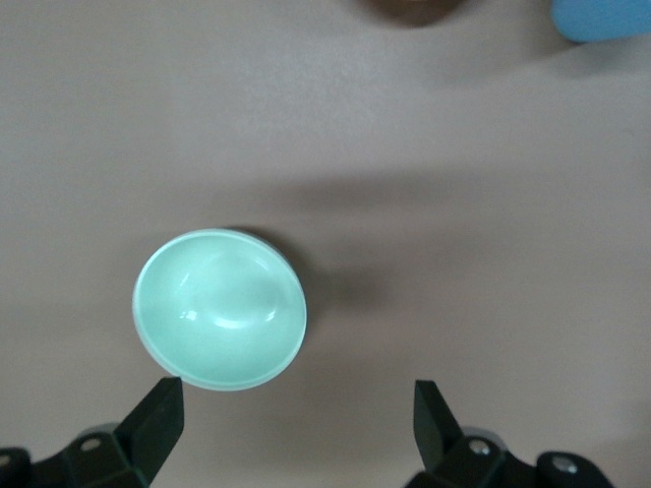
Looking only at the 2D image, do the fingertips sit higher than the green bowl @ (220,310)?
no

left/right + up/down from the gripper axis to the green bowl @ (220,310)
8.5cm to the left, 2.2cm down

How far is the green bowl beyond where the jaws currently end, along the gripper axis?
19.3cm

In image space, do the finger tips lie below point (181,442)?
no

